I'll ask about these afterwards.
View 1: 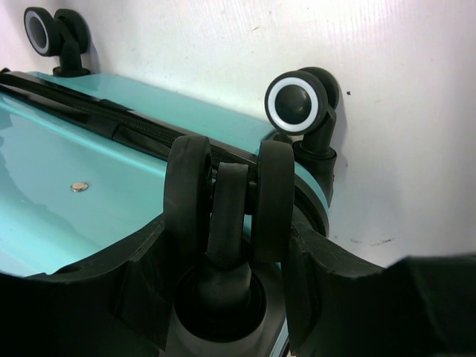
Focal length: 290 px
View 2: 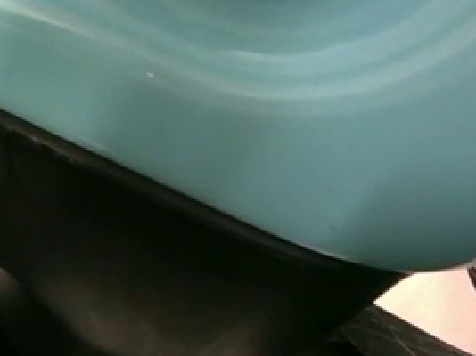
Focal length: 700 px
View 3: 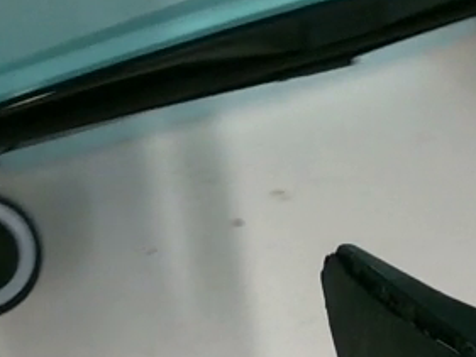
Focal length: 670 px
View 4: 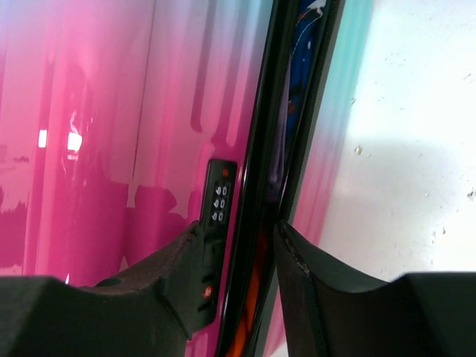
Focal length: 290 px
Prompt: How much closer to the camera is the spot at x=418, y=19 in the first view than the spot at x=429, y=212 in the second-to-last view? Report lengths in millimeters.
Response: 152 millimeters

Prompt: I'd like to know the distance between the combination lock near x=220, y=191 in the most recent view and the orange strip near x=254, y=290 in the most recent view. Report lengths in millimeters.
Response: 58 millimeters

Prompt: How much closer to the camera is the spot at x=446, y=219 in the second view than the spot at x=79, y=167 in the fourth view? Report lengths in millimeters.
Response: 33 millimeters

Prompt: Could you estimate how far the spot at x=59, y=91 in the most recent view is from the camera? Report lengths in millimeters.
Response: 100 millimeters

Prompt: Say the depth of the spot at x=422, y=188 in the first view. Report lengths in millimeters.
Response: 270 millimeters

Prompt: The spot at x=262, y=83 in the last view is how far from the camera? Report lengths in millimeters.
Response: 139 millimeters

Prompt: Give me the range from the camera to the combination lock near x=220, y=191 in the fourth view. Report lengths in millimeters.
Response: 142 millimeters

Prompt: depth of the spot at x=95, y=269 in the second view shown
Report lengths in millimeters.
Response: 81 millimeters

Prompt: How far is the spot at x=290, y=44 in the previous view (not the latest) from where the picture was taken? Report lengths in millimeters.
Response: 226 millimeters

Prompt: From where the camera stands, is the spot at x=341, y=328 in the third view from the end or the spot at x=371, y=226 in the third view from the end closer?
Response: The spot at x=371, y=226 in the third view from the end

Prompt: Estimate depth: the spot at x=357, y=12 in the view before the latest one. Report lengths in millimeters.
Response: 221 millimeters

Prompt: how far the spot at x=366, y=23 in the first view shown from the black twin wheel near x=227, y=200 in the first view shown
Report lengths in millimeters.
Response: 214 millimeters

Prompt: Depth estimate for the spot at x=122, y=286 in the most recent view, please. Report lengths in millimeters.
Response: 68 millimeters

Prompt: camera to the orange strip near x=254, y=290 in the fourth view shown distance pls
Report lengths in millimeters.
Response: 156 millimeters

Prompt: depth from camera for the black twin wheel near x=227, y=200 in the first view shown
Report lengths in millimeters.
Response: 120 millimeters

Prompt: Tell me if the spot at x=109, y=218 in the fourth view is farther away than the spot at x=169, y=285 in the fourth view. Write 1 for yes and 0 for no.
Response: 1

